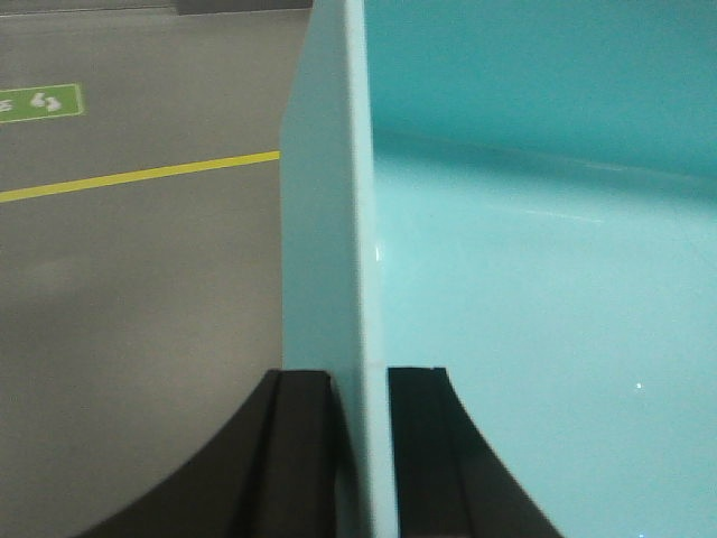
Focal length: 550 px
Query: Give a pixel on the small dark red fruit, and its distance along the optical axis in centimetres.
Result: not in view
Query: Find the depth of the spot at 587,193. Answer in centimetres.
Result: 25.6 centimeters
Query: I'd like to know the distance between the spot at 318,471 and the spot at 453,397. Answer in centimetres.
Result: 2.7 centimeters
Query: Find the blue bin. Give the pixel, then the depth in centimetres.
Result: 538,279, 23.0 centimeters
